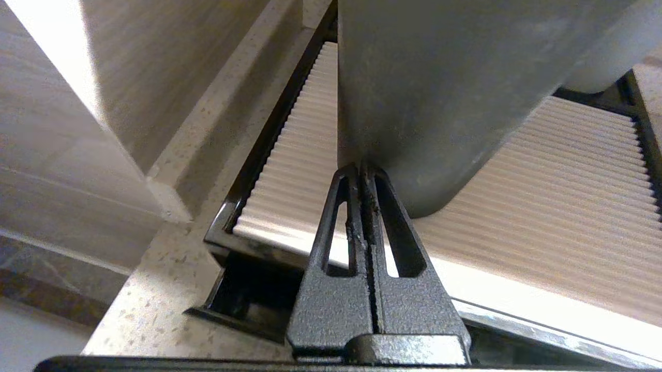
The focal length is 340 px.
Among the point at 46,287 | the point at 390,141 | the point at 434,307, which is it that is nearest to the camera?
the point at 434,307

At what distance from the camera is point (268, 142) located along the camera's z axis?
0.173m

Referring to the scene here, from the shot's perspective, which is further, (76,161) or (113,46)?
(76,161)

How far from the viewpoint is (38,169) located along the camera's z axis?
0.739 ft

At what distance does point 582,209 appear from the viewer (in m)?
0.177

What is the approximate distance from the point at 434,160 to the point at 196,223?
16.6 centimetres

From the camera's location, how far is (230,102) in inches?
8.99

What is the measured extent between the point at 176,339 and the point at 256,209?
0.332ft

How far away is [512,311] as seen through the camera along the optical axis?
145 millimetres

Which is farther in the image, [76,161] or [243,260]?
[76,161]

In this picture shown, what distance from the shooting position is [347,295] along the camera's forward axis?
81 mm

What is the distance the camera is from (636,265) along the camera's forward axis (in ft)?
0.530

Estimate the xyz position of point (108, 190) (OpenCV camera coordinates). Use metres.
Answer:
(-0.143, -0.001, 0.216)

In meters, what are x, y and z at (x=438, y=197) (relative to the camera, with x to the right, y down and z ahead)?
(0.047, 0.002, 0.148)

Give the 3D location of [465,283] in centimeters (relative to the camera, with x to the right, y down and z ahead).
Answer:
(5.9, 4.1, 15.0)

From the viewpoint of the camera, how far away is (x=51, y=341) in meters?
0.403

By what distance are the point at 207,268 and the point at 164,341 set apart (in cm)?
4.6

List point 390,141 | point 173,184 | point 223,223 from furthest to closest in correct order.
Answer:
1. point 173,184
2. point 223,223
3. point 390,141

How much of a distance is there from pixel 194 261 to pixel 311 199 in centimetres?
10.4

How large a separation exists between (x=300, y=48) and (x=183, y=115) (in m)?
0.155

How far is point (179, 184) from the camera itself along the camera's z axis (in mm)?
194

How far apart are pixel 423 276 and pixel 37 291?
0.566 m
